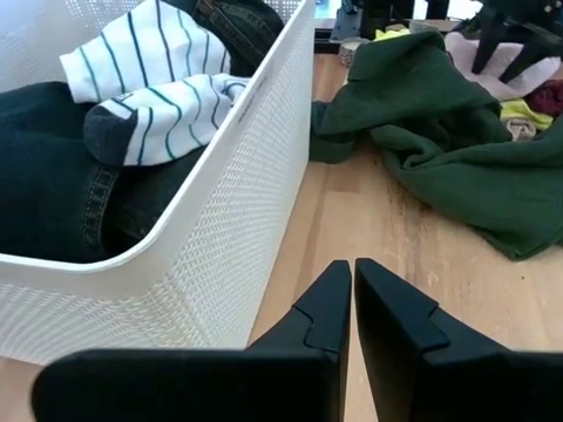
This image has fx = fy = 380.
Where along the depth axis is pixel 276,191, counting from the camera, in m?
0.350 meters
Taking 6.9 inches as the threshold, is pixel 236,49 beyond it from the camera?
yes
